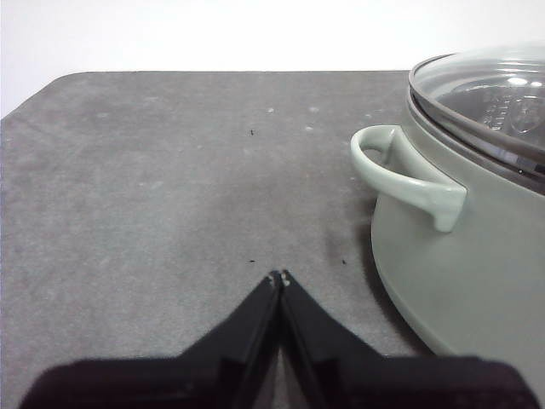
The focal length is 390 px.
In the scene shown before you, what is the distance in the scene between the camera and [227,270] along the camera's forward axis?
0.298 metres

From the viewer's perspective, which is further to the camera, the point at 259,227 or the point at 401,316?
the point at 259,227

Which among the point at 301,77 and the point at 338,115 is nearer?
the point at 338,115

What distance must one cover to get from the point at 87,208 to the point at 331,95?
1.343 ft

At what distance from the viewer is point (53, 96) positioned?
0.603 meters

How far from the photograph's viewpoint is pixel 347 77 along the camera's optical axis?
27.37 inches

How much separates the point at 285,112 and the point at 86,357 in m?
0.415

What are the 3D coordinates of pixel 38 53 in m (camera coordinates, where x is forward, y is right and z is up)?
(0.686, -0.425, 0.269)

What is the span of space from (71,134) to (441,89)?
43.7 centimetres

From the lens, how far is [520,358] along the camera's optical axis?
16.8 cm

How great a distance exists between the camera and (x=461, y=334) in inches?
7.54

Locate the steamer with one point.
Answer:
(477,273)

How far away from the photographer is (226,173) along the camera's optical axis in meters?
0.416

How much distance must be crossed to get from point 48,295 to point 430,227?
10.19 inches

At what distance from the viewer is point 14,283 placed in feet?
0.934

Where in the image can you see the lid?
[490, 85]

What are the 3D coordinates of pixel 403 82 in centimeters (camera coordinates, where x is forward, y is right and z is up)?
(67.4, 21.6, 21.3)

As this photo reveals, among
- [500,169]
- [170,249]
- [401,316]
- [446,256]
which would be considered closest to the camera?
[500,169]

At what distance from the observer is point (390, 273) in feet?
0.807
